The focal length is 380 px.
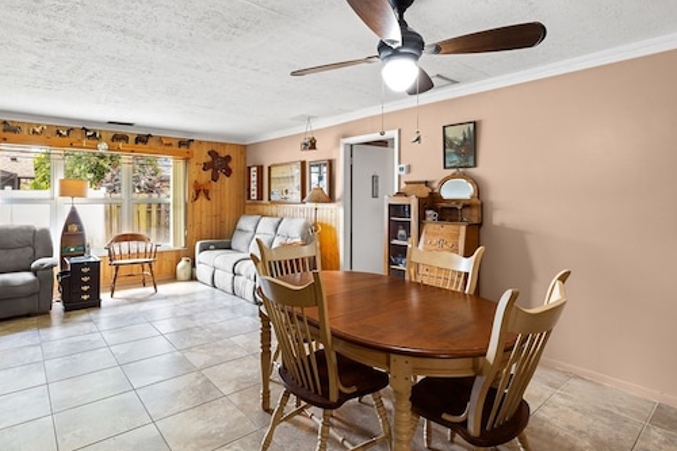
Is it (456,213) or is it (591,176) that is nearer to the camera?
(591,176)

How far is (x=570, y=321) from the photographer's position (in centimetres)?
305

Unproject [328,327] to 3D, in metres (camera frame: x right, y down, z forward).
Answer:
(-0.05, 0.41, 1.58)

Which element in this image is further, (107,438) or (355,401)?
(355,401)

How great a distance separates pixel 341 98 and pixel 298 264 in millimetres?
2021

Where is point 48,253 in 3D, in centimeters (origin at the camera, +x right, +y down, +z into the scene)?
(-350, 34, 443)

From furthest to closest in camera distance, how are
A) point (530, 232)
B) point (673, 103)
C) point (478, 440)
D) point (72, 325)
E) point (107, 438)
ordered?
point (72, 325)
point (530, 232)
point (673, 103)
point (107, 438)
point (478, 440)

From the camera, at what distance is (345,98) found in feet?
13.1

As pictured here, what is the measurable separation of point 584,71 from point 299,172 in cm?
357

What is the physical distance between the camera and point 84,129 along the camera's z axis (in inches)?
198

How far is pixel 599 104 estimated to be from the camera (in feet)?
9.23

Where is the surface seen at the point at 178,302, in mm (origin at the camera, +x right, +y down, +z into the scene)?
(-2019, 959, 4719)

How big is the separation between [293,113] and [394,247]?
2.11 meters

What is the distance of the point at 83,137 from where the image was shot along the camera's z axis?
507cm

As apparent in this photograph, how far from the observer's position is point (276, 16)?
218cm

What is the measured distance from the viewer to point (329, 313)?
1.84 meters

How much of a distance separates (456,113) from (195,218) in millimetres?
4475

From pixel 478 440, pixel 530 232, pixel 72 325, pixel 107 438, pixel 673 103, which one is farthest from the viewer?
pixel 72 325

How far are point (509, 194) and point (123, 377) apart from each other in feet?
11.1

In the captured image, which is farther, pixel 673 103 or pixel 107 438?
pixel 673 103

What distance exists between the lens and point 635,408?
2.60 m

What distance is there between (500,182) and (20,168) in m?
5.70

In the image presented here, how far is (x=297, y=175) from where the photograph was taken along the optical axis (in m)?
5.56
